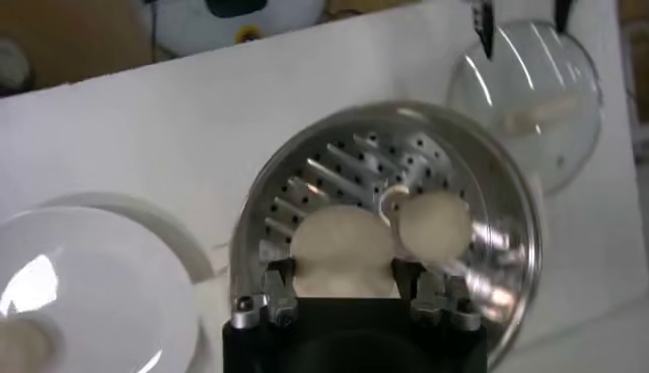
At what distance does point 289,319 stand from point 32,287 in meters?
0.48

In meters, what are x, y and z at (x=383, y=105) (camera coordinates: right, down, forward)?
(0.048, -0.070, 0.285)

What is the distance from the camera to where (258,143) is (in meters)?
0.48

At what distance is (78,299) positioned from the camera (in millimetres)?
450

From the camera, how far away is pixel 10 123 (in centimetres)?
42.0

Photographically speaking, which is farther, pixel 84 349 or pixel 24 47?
pixel 24 47

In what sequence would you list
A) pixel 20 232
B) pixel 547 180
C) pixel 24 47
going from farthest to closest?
pixel 24 47, pixel 547 180, pixel 20 232

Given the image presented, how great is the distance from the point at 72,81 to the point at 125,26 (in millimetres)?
250

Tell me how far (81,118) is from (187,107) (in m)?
0.13

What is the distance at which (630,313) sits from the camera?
0.60 m

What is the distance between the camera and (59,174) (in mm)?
434

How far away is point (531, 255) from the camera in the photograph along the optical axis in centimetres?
32.0

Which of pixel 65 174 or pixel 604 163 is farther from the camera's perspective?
pixel 604 163

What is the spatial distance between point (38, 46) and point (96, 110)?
94.5 centimetres

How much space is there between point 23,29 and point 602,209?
1609 millimetres

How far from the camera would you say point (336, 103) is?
1.616 ft

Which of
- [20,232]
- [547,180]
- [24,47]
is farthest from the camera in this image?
[24,47]

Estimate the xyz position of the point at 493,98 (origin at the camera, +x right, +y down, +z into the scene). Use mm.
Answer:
(263, -142, 527)

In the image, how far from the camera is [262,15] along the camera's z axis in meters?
0.92

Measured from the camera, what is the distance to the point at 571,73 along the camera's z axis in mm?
544

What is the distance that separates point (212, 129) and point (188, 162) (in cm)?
5.8

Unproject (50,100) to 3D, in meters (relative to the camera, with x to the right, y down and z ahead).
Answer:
(-0.360, -0.113, 0.425)

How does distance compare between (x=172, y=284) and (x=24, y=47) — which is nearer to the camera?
(x=172, y=284)
